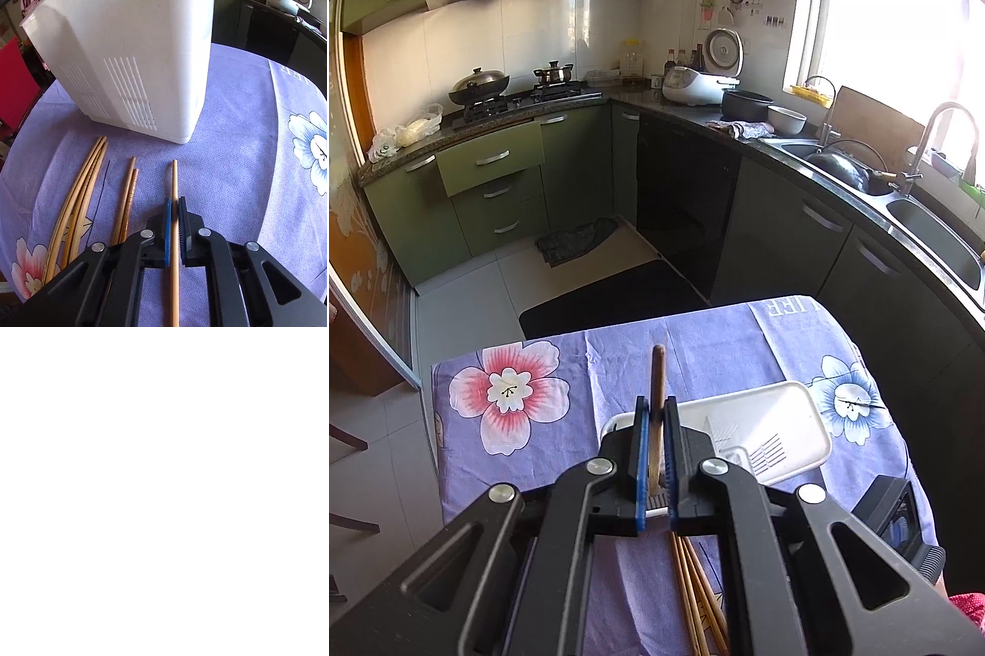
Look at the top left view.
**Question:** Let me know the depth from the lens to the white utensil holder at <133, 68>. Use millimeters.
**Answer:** Estimated at 76 millimeters.

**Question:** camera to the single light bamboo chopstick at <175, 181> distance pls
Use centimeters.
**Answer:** About 13.3 centimeters from the camera.

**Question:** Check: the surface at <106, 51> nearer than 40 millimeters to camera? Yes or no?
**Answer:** No

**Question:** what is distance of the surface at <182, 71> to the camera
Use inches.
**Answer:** Somewhere near 2.7 inches.

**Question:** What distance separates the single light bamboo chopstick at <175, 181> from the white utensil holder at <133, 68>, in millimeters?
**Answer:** About 94 millimeters.

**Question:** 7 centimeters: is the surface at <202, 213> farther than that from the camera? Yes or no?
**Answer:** Yes

